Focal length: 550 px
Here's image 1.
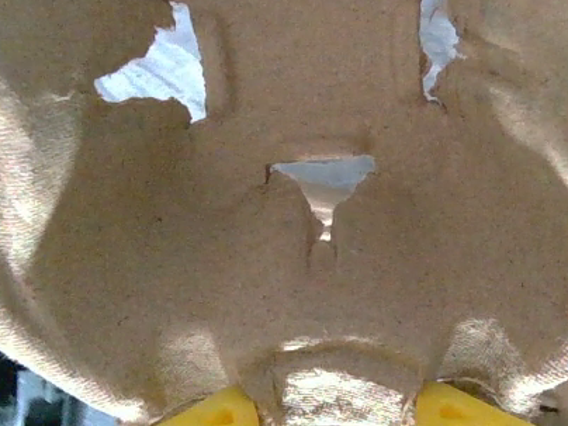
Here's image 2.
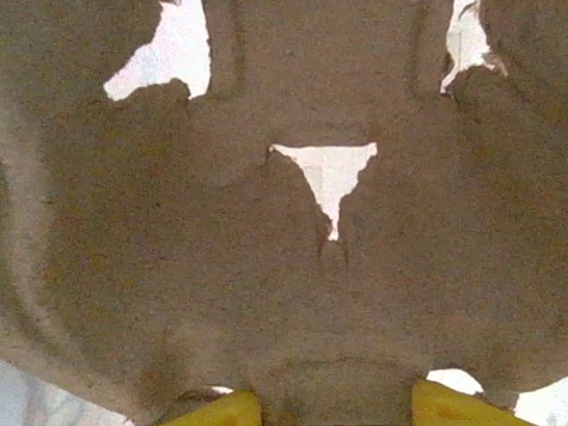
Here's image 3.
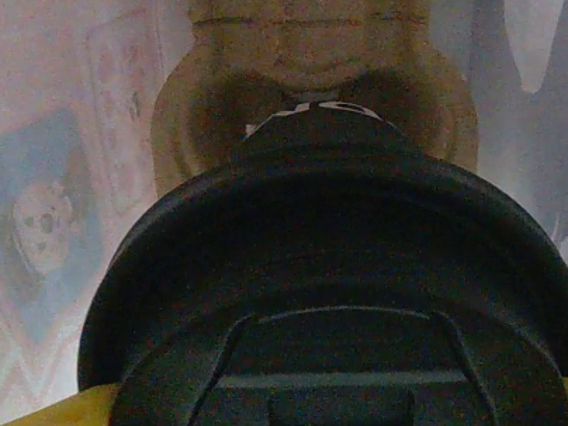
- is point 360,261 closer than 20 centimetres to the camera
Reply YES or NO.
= YES
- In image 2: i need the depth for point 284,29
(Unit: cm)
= 10.6
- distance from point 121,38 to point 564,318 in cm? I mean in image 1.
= 8.1
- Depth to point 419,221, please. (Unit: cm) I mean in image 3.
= 7.9
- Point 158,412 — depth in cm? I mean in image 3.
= 7.4
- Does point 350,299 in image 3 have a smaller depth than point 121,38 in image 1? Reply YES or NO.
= YES
